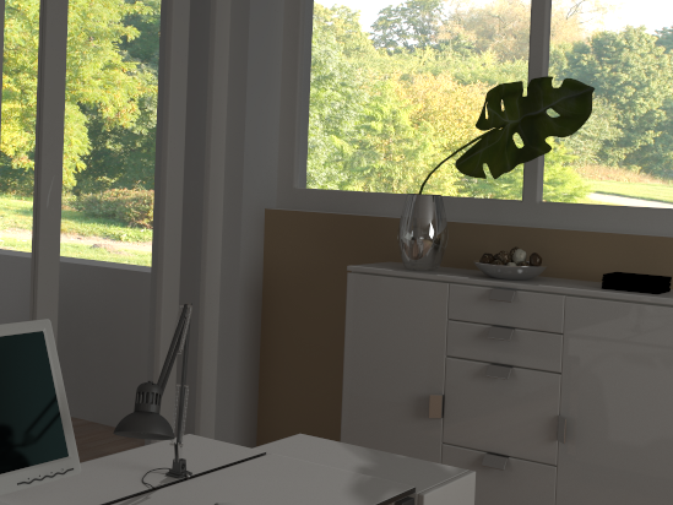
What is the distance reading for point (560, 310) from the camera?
425 centimetres

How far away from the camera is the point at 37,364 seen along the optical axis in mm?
2607

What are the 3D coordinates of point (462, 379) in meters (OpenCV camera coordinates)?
(0.52, 0.52, 4.50)

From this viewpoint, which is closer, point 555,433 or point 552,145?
point 555,433

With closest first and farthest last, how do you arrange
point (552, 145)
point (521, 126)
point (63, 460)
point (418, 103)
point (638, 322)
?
point (63, 460) < point (638, 322) < point (521, 126) < point (552, 145) < point (418, 103)

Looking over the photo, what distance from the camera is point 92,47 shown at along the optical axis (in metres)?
4.57

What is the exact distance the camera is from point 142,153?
4.87m

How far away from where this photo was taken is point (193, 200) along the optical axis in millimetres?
5256

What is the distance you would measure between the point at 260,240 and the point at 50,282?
1301 millimetres

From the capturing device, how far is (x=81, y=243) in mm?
4610

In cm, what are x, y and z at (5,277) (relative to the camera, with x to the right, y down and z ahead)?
(-132, 10, 429)

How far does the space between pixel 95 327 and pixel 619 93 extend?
2.47 metres

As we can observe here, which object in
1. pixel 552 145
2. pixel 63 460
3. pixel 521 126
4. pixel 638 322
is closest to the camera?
pixel 63 460

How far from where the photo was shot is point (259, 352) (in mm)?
5565

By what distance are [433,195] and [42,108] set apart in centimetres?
168

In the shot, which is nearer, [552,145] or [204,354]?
[552,145]

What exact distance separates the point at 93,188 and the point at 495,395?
191 cm

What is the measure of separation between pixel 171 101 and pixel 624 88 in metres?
2.03

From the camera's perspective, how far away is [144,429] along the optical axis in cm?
242

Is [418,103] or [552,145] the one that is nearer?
[552,145]

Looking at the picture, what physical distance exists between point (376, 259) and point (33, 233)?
1621mm

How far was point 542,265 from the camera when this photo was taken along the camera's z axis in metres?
4.59

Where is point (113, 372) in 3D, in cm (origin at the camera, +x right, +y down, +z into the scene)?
(-100, 53, 483)
